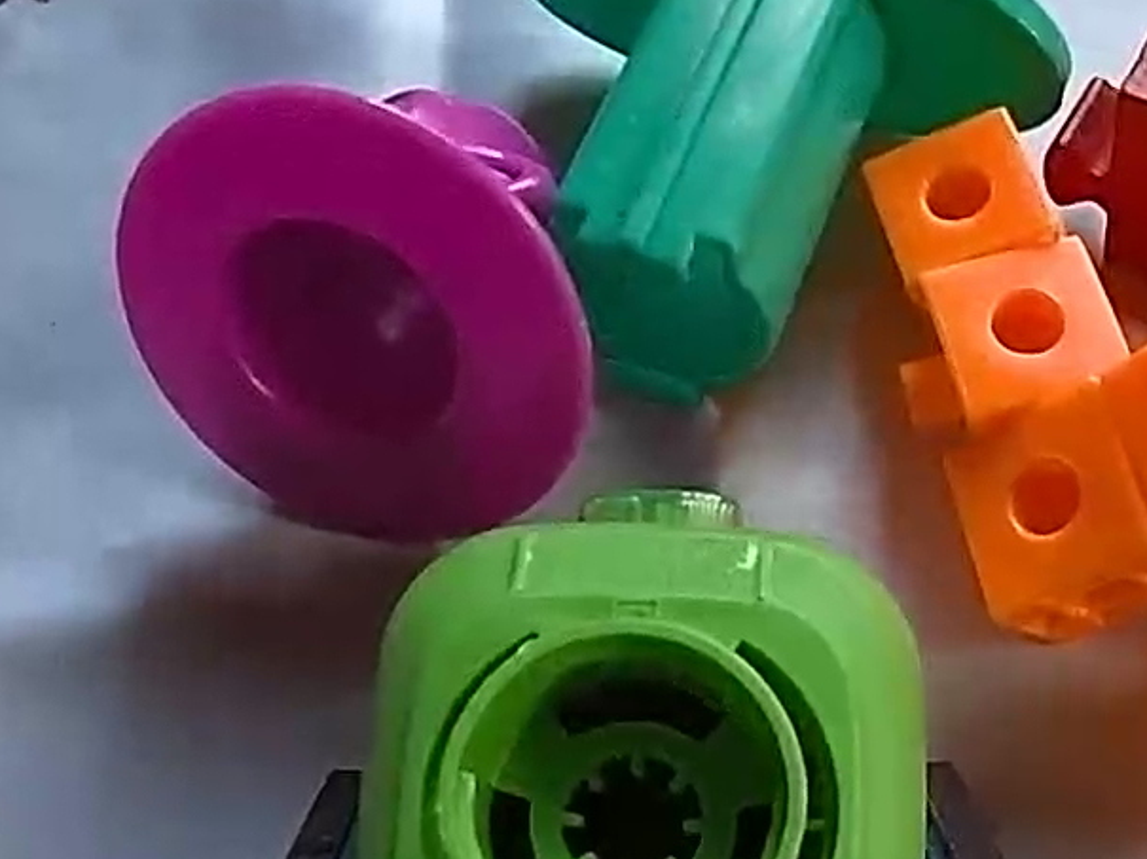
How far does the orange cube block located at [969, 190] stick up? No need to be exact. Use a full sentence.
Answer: As it sits, the orange cube block located at [969, 190] is 20 mm tall.
